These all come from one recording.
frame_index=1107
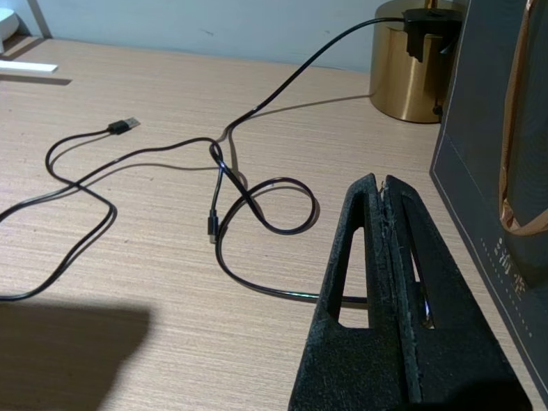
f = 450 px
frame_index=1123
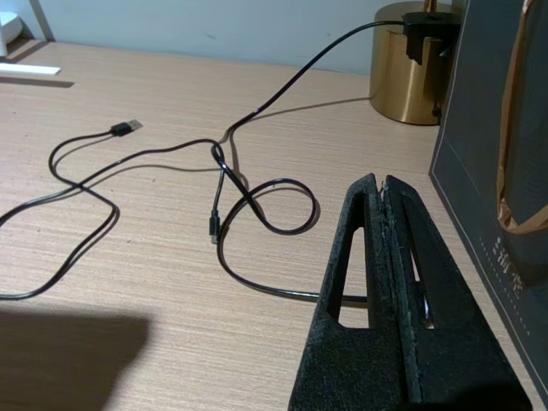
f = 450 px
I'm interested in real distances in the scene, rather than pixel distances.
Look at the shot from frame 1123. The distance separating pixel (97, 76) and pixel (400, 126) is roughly 16.2 inches.
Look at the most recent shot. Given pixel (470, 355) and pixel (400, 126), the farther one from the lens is pixel (400, 126).
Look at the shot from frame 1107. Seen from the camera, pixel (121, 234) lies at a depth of 16.4 inches.
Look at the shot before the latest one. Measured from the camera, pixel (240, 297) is 14.0 inches away.
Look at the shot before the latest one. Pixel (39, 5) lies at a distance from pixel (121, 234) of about 19.0 inches.
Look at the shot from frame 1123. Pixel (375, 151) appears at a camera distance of 19.3 inches.
